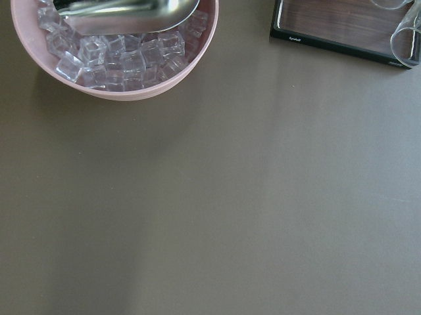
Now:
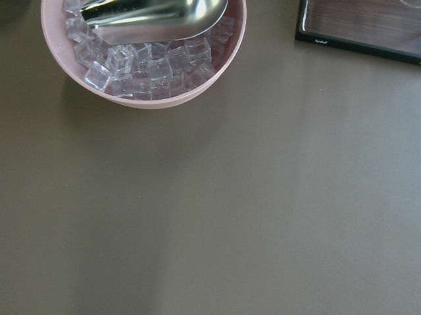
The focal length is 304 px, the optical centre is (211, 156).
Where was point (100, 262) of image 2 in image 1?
[71, 254]
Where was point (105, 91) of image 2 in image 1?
[77, 82]
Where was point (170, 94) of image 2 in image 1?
[143, 87]
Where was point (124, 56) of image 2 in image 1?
[97, 47]
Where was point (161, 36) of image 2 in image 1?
[134, 28]
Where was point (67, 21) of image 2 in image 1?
[39, 11]
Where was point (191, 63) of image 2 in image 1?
[165, 56]
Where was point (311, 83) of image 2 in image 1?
[285, 80]
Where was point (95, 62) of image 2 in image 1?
[66, 52]
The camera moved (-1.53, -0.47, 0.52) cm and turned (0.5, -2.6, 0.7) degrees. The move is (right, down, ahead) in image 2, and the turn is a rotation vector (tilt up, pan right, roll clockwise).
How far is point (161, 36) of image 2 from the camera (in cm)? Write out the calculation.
In image 1: (134, 28)
Lens distortion: small
Corrected for the turn = (134, 28) rotated by (-0.5, 2.6, -0.7) degrees = (147, 33)
Shift in x = 147 - 161 = -14 px
Pixels from centre = 147 - 211 = -64 px
Depth = (focal length * move right - pixels from centre * move ahead) / shift = (304 * (-1.53) - (-64) * 0.52) / (-14) = (-465.12 - (-33.28)) / (-14) = -431.84 / (-14) = 30.8 cm
